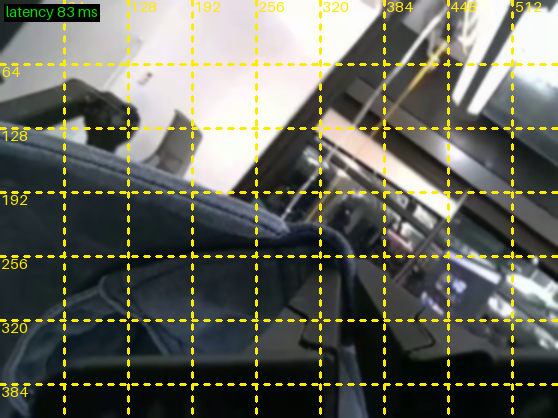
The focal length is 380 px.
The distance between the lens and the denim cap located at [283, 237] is 0.12 metres.
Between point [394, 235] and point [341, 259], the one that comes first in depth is point [341, 259].
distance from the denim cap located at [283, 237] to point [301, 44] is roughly 3.63 metres
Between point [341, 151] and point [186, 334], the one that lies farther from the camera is point [341, 151].
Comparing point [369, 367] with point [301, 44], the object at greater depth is point [301, 44].
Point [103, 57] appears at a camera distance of 3.07 metres.
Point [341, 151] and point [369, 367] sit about 4.44 metres from each other.
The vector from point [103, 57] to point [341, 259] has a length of 3.49 metres.
